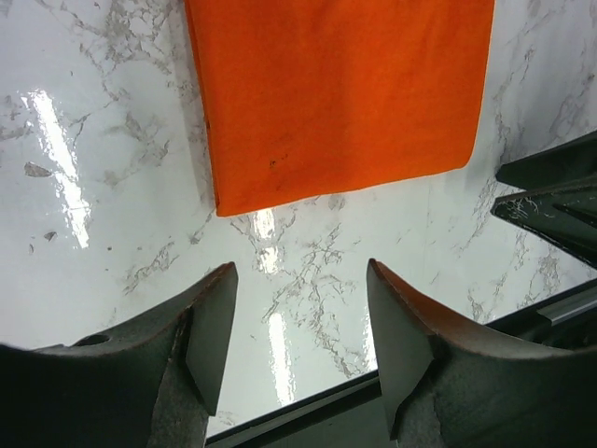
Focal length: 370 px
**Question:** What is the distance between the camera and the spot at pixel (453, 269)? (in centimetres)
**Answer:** 32 cm

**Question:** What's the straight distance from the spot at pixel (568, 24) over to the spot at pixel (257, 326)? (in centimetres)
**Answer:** 32 cm

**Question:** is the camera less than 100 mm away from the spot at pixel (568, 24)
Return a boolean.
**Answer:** False

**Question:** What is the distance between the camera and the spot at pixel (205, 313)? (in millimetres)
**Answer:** 101 mm

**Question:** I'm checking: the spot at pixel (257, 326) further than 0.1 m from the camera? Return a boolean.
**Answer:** True

